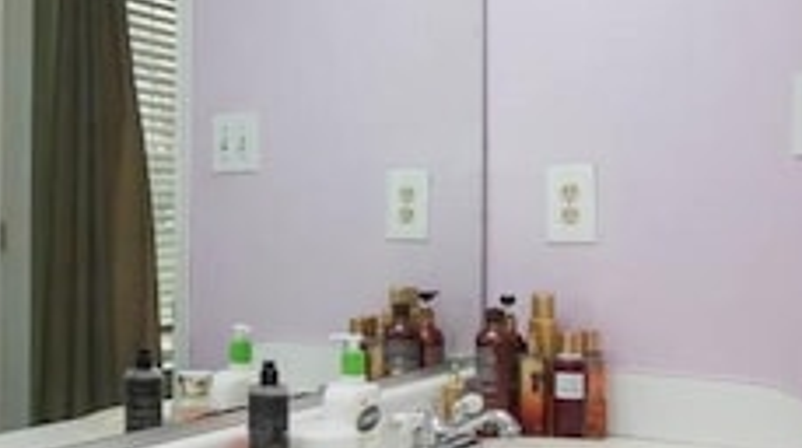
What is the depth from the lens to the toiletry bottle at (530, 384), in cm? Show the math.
Opposite edges: (531, 332), (531, 436)
Real size across the line of sight ≈ 15.9 cm
Size in the image = 436 - 332 = 104 px
Focal length ≈ 1050 px
Distance = focal length * real size / size in the image = 1050 * 15.9 / 104 = 160.5 cm
